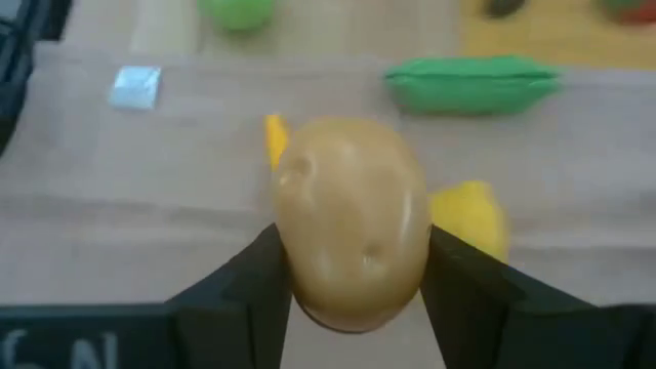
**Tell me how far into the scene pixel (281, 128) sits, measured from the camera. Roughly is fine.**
19 cm.

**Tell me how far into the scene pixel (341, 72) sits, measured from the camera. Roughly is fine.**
21 cm.

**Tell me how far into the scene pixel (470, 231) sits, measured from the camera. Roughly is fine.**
14 cm.

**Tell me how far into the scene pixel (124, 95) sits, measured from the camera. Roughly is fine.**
20 cm.

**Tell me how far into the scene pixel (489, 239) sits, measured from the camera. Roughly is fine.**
14 cm.

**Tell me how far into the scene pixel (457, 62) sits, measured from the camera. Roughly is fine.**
18 cm.

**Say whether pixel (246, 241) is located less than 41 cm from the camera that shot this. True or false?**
True.

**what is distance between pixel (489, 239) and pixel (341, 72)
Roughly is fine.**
13 cm.

